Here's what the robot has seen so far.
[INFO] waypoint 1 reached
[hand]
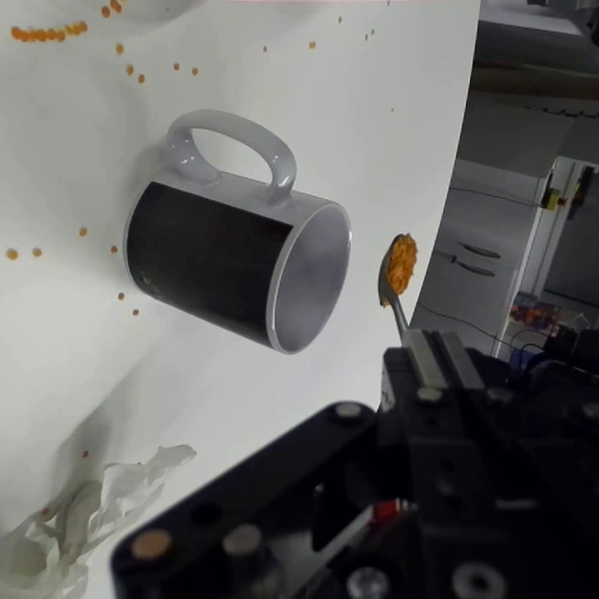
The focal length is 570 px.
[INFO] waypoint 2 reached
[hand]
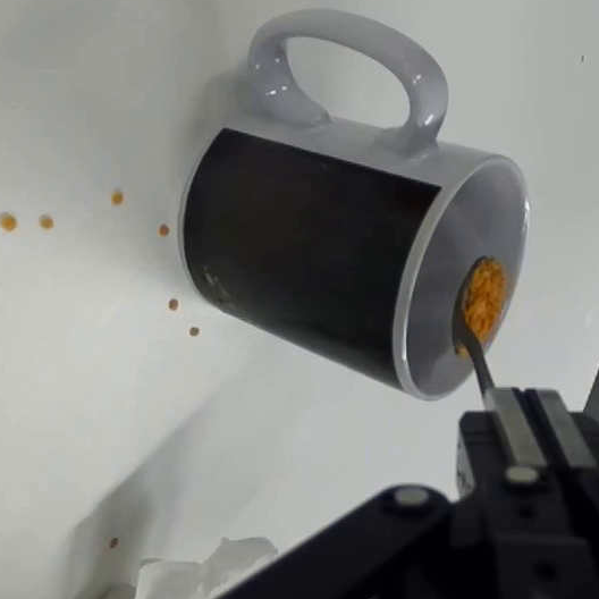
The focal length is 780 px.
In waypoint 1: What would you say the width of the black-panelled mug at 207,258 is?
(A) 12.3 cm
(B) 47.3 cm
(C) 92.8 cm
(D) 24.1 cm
(A) 12.3 cm
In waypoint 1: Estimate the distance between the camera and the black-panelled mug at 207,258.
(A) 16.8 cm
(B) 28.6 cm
(B) 28.6 cm
